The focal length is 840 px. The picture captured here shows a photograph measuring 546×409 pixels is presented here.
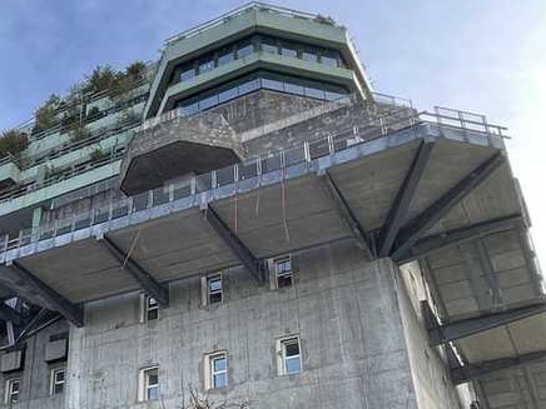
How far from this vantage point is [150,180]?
36.5 metres

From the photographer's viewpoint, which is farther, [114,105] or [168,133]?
[114,105]

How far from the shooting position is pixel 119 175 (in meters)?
37.3

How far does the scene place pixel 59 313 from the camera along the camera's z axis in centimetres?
3539

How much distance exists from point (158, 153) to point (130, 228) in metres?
5.68

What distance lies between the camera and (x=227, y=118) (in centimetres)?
4091

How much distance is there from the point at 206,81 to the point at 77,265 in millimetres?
14604

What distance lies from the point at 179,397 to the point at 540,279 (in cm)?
1466

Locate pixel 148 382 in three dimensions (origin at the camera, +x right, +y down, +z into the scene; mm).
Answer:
(-4617, 6645, 30981)

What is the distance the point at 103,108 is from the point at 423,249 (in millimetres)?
28975

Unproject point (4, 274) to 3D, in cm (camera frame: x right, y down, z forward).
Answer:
(-1086, 279, 3305)

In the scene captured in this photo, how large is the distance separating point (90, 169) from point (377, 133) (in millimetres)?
20218

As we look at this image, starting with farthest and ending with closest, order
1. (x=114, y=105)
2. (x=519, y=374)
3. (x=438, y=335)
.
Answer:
(x=114, y=105) > (x=519, y=374) > (x=438, y=335)

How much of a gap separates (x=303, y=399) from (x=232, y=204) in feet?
23.3

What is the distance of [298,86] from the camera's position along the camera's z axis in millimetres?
42805

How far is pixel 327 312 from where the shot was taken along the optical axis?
30185 millimetres

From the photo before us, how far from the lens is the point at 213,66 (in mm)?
44650

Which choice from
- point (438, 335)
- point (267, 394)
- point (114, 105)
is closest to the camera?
point (267, 394)

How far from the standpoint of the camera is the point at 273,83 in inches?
1671

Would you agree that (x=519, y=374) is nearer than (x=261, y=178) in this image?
No

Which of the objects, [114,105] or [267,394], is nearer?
[267,394]

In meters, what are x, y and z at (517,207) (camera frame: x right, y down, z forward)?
(8.30, 0.15, 31.11)

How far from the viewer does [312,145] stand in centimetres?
3056
